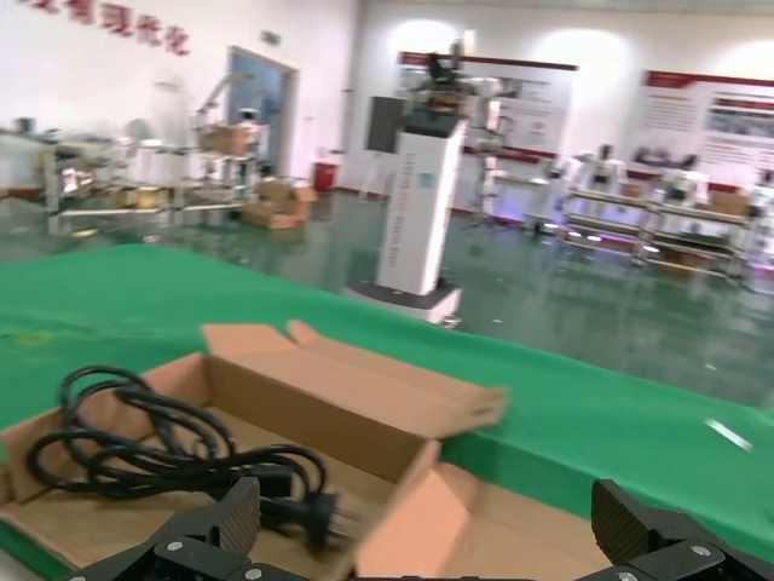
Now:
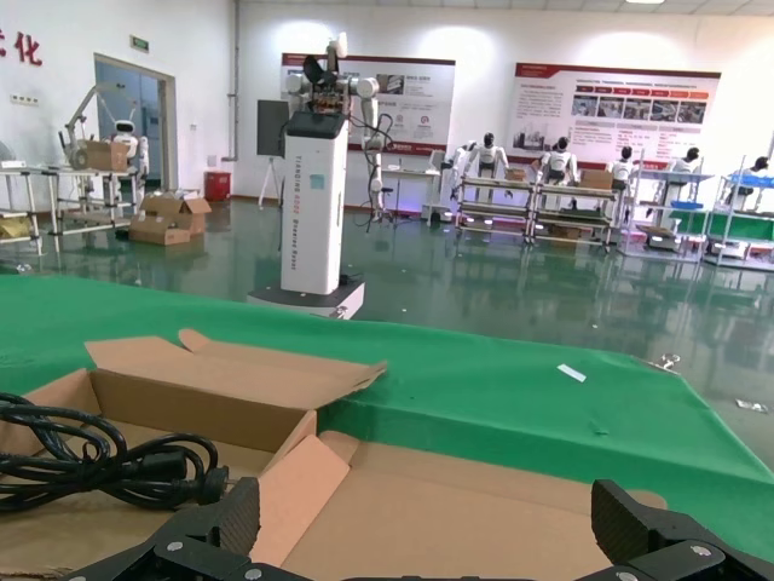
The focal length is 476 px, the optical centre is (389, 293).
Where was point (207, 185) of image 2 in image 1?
[315, 175]
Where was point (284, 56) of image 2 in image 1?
[402, 54]
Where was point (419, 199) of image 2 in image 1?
[522, 207]
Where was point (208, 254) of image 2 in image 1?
[308, 241]
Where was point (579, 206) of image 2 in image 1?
[703, 231]
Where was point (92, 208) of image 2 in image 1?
[211, 188]
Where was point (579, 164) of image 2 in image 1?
[709, 185]
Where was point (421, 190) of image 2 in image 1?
[525, 198]
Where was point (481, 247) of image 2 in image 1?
[583, 264]
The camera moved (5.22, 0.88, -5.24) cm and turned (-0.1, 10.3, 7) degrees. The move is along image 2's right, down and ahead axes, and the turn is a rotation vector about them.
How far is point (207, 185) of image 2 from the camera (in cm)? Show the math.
Match in image 1: (315, 175)
Lens distortion: small
Without the rotation = (315, 175) rotated by (0.1, -10.3, -7) degrees = (209, 184)
Parallax in x = 209 - 207 = 2 px, too small to triangulate
Depth by eye ≈ 675.7 cm
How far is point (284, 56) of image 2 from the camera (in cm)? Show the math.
Match in image 1: (402, 54)
Lens distortion: small
Without the rotation = (402, 54) rotated by (0.1, -10.3, -7) degrees = (286, 54)
Parallax in x = 286 - 284 = 2 px, too small to triangulate
Depth by eye ≈ 649.8 cm
